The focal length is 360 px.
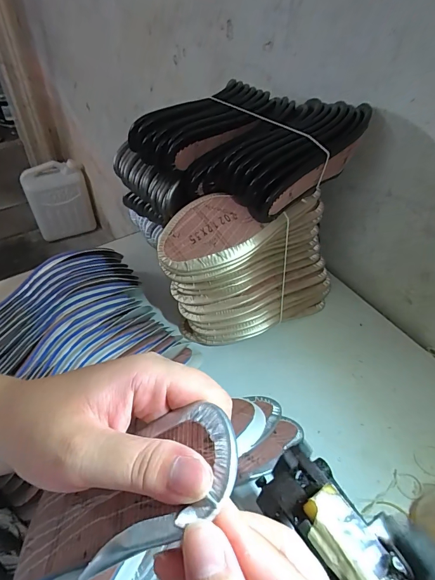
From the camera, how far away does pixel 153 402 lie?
0.168 m

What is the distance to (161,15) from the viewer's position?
683 mm

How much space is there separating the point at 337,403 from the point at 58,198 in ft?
5.100

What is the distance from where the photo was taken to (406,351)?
1.595 feet

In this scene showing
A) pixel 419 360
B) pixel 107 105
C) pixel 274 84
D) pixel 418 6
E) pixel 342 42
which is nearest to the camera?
pixel 418 6

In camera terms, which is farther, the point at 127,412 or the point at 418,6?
the point at 418,6

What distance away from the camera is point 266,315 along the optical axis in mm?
458

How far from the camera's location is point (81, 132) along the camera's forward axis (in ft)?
4.758

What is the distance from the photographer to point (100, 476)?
5.68 inches

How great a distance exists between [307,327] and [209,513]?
1.310 ft

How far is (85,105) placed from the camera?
4.285ft

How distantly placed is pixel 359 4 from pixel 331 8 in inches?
1.46

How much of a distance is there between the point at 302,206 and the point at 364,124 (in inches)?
4.12

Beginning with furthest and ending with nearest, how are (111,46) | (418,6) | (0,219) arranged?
(0,219), (111,46), (418,6)

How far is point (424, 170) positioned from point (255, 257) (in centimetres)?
21.4

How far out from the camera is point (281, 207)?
0.372 m

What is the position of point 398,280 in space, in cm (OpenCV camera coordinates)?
(25.0, -1.4, 49.3)

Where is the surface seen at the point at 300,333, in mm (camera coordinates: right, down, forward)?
(117, 61, 501)

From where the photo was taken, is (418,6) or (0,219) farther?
(0,219)

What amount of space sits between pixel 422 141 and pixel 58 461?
44.6 centimetres

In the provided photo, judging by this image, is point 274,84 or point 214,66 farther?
point 214,66

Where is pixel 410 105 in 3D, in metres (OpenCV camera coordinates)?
(0.210, -0.201, 0.388)

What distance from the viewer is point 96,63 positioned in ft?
3.611
